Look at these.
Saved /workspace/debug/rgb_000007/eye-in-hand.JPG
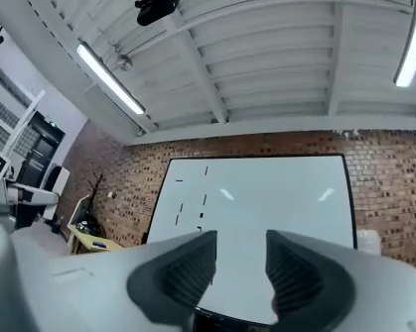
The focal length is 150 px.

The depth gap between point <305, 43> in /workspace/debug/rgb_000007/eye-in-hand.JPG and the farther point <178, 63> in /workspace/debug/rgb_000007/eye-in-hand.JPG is 2.1ft.
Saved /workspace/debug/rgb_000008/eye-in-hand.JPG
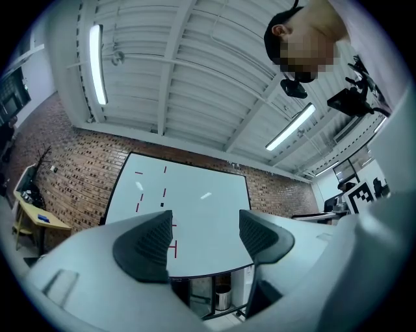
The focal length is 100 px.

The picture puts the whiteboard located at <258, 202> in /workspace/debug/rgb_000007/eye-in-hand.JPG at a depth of 2.5ft.
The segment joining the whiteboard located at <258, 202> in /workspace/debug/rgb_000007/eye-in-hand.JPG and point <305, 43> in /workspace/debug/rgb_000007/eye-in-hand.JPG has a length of 5.3ft.
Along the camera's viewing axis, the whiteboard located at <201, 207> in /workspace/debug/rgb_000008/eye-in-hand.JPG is 2.4ft out.
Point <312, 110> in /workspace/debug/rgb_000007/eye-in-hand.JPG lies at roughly 5.6ft from the camera.
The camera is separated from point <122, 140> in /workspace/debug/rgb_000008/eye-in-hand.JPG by 4.8ft.
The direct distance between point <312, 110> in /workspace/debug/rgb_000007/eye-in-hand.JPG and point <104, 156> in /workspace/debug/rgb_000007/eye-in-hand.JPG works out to 14.5ft.
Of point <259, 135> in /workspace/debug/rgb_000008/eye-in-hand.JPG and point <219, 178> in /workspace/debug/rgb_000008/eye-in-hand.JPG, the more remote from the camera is point <259, 135> in /workspace/debug/rgb_000008/eye-in-hand.JPG.
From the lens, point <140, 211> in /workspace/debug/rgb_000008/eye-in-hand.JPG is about 1.8ft away.
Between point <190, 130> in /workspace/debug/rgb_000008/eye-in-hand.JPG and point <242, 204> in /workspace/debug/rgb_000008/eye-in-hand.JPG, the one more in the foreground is point <242, 204> in /workspace/debug/rgb_000008/eye-in-hand.JPG.
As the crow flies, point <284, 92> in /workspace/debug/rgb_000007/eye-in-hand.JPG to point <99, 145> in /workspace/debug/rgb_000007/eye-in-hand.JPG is 15.5ft.
